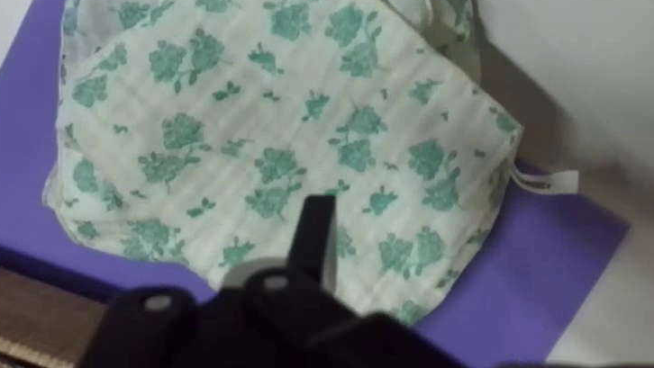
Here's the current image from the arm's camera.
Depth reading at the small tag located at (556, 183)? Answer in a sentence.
The camera is 0.232 meters from the small tag located at (556, 183).
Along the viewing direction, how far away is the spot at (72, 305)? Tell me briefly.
Roughly 0.283 meters from the viewpoint.
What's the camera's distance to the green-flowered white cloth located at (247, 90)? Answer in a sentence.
The green-flowered white cloth located at (247, 90) sits about 0.244 meters away.
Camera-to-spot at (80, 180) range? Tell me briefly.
Maybe 0.269 meters.
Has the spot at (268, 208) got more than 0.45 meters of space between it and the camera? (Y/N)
N.
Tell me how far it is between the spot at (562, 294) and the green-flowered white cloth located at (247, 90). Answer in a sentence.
They're about 0.148 meters apart.
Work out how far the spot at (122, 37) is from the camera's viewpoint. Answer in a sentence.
That's 0.251 meters.
